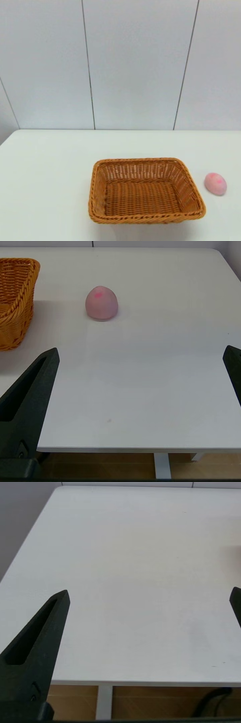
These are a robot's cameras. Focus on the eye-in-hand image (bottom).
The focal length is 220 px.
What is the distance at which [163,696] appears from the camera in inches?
37.23

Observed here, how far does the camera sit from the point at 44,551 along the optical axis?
1.497 feet

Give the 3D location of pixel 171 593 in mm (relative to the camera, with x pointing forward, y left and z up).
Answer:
(375, -90, 16)

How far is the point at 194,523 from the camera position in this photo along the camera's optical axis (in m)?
0.518

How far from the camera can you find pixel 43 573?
415 mm

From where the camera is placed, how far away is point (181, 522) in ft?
1.709

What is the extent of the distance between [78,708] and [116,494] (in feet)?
2.767

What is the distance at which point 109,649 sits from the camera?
310 mm

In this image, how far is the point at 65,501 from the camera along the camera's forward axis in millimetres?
592

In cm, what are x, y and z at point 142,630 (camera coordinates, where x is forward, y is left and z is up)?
(32.9, -3.4, -4.2)

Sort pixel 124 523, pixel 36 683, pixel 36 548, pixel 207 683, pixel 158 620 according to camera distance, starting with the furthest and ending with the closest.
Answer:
pixel 124 523 → pixel 36 548 → pixel 158 620 → pixel 207 683 → pixel 36 683

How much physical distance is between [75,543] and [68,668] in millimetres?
282

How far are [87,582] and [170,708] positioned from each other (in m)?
0.769

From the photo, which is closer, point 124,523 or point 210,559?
point 210,559

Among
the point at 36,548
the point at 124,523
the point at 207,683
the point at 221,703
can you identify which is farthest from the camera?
the point at 221,703

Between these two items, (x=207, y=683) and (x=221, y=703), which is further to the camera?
(x=221, y=703)

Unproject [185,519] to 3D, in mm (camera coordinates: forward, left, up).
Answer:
(530, -163, 208)

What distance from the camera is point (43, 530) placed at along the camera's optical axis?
506 mm

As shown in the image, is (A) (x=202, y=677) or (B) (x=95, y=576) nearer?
(A) (x=202, y=677)

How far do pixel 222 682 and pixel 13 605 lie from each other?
0.339 metres

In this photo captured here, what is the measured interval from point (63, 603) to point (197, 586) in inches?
12.55

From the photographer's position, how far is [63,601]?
0.369ft

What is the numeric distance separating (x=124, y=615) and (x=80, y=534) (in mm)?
246
